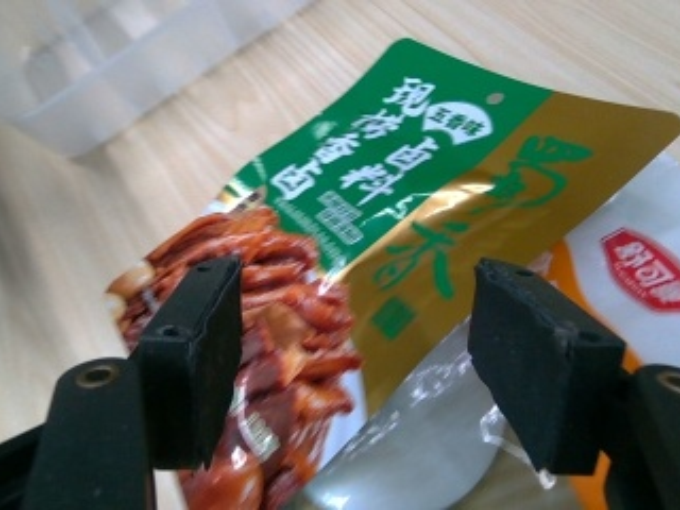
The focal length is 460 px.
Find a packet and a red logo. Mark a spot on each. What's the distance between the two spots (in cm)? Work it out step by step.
Packet: at (457, 162), depth ≈ 20.9 cm
Red logo: at (651, 275), depth ≈ 17.3 cm
Offset across the image ≈ 7.9 cm
Depth offset = 20.9 − 17.3 = 3.6 cm
Distance = √(offset across the image² + depth offset²) = √(7.9² + 3.6²) = 8.7 cm
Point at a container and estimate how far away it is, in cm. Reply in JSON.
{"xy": [66, 64], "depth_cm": 33.5}
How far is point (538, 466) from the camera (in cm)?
7.5
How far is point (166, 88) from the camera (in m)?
0.288
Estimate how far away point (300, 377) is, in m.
0.175
